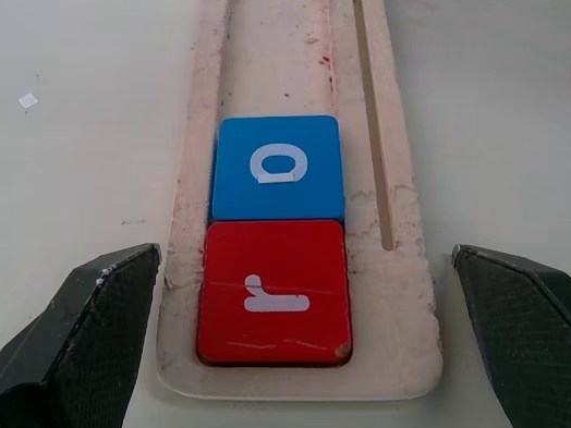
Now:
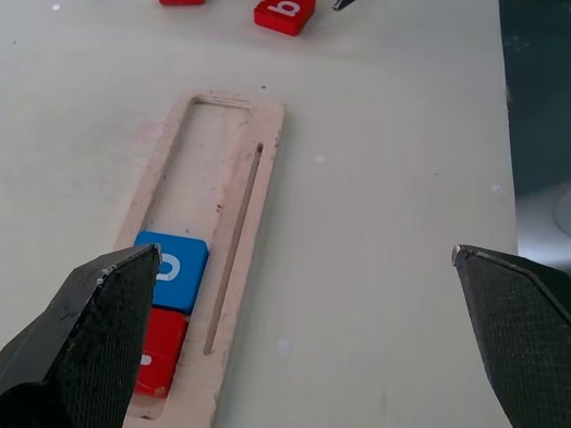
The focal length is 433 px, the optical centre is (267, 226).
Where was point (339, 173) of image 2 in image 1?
out of view
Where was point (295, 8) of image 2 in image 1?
out of view
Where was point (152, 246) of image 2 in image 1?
on the gripper
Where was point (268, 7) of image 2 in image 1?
out of view
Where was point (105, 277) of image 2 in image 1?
on the gripper
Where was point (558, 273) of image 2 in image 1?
on the gripper
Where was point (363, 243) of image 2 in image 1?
out of view
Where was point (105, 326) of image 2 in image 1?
on the gripper
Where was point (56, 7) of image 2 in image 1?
out of view
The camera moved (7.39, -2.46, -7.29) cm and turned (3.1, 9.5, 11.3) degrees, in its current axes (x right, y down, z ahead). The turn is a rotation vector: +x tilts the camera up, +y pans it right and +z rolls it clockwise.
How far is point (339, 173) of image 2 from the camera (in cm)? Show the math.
In image 1: out of view, so can't triangulate
Depth by eye ≈ 21.3 cm
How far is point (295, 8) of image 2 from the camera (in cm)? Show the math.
In image 1: out of view, so can't triangulate
Depth by eye ≈ 26.6 cm
